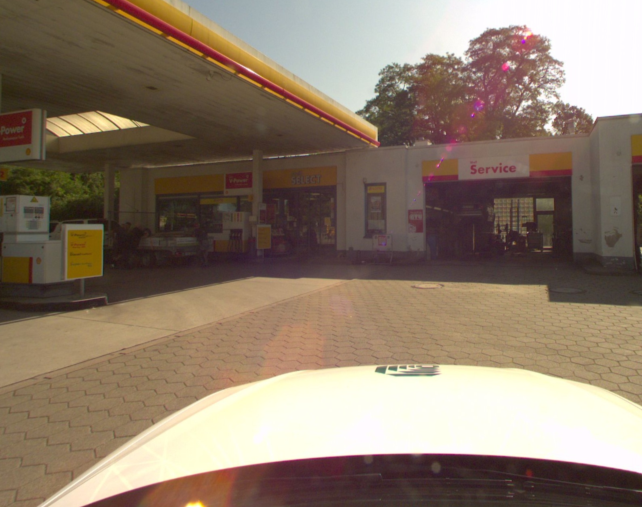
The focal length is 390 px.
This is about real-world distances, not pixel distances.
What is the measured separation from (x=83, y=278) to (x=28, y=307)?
86cm

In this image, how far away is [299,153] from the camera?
57.4 ft

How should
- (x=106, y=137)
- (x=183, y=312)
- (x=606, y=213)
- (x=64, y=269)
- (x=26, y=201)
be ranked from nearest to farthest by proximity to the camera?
(x=183, y=312)
(x=64, y=269)
(x=26, y=201)
(x=606, y=213)
(x=106, y=137)

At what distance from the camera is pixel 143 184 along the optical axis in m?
22.3

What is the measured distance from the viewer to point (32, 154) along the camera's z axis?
902 cm

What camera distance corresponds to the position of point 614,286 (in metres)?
7.67

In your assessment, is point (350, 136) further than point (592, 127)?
Yes

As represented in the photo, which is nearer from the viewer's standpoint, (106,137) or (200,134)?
(200,134)

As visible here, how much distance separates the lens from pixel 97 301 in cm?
836

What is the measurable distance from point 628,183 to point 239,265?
13.7 m

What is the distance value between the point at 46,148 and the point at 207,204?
1146cm

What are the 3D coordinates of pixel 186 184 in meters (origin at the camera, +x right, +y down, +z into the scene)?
(-6.36, -3.45, 20.94)

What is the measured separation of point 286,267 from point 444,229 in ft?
29.5

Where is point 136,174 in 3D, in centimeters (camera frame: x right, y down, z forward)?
(-913, -414, 2229)

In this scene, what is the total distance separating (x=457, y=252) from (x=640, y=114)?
9.08m

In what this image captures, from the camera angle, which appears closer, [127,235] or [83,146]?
[127,235]

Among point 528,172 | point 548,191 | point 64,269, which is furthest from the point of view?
point 548,191

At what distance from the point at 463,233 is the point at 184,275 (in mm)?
13957

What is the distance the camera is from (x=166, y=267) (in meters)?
16.1

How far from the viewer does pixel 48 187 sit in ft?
95.0

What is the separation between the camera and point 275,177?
18.3 metres

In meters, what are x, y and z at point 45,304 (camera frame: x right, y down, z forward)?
(-4.68, 0.82, 8.21)

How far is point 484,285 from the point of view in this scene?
8741mm
